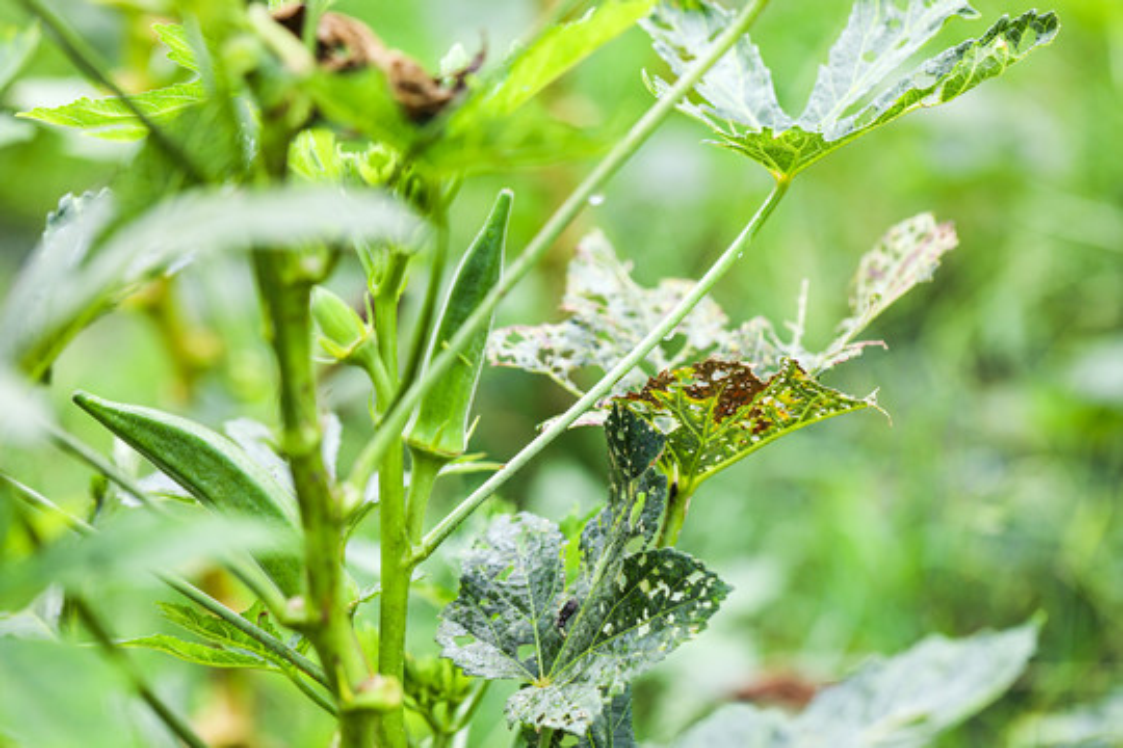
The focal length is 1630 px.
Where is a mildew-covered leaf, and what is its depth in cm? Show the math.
Position in the image: (583, 611)
Edges: (508, 715), (666, 487)
Size in the image = sqrt((666 - 508)^2 + (715 - 487)^2) = 277 px
Real size: about 11.5 cm
Depth = focal length * real size / size in the image = 1630 * 11.5 / 277 = 67.7 cm
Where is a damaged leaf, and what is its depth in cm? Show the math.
Position in the image: (706, 327)
Edges: (489, 348), (955, 244)
Size in the image = sqrt((955 - 489)^2 + (348 - 244)^2) = 477 px
Real size: about 23.1 cm
Depth = focal length * real size / size in the image = 1630 * 23.1 / 477 = 78.9 cm
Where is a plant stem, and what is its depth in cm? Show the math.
Position in the image: (608, 377)
Edges: (416, 559), (787, 190)
Size in the image = sqrt((787 - 416)^2 + (559 - 190)^2) = 523 px
Real size: about 20.6 cm
Depth = focal length * real size / size in the image = 1630 * 20.6 / 523 = 64.2 cm
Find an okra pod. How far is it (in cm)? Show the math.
Position in the image: (466, 370)
Edges: (433, 453), (504, 190)
Size in the image = sqrt((504 - 433)^2 + (453 - 190)^2) = 272 px
Real size: about 11.5 cm
Depth = focal length * real size / size in the image = 1630 * 11.5 / 272 = 68.9 cm
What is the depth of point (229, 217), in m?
0.492
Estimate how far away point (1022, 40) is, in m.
0.676
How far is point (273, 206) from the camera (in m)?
0.486
